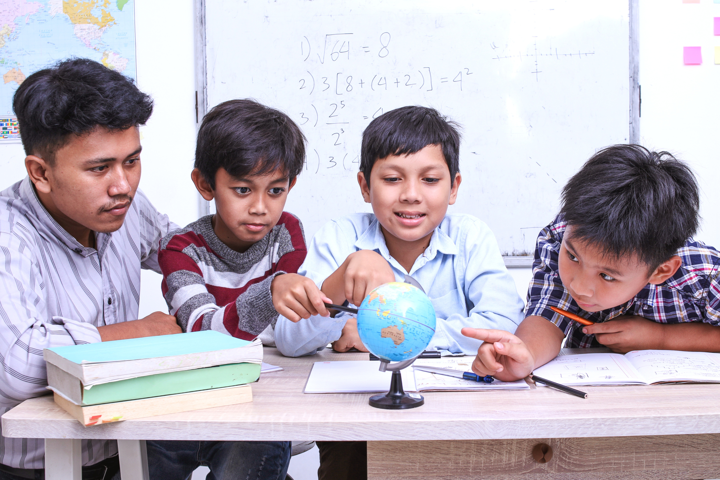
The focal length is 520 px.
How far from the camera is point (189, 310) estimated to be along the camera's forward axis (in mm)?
1341

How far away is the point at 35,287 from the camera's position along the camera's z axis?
119cm

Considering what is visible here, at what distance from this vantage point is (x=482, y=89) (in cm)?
277

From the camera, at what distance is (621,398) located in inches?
36.5

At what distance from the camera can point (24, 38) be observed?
2.87m

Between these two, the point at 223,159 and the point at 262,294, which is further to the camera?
the point at 223,159

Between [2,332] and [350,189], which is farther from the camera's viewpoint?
[350,189]

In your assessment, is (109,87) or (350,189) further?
(350,189)

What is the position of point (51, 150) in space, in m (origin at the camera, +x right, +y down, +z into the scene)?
(-0.72, -0.21, 1.22)

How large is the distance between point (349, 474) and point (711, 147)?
265 cm

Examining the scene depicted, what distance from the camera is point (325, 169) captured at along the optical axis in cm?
283

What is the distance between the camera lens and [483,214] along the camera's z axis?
2828 mm

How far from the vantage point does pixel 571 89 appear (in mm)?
2771

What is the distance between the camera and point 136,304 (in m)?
1.63

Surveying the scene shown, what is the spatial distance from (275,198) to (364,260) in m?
0.50

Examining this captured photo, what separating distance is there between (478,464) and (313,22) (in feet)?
8.07

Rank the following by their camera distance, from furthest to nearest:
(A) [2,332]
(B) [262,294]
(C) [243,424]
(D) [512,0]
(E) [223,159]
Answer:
(D) [512,0], (E) [223,159], (B) [262,294], (A) [2,332], (C) [243,424]

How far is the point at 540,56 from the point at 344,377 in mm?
2322

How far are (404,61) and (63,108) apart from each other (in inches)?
75.8

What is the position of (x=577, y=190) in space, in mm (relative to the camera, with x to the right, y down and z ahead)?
(486, -111, 1170)

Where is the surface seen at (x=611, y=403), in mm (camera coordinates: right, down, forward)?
(430, 280, 892)

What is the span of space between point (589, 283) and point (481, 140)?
1.81 meters

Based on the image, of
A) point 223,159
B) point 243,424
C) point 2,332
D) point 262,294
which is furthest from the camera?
point 223,159
